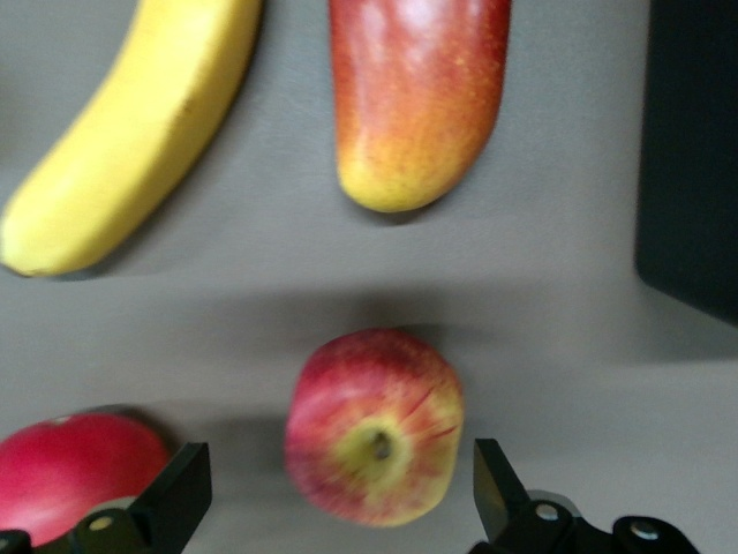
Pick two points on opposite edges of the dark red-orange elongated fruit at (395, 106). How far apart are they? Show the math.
Physical span ≈ 5.7 cm
Edges: (334, 106), (498, 106)
Span in the image = 498 - 334 = 164 px
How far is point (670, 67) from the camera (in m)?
0.174
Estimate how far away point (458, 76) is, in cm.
14.0
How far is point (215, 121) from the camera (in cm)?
17.6
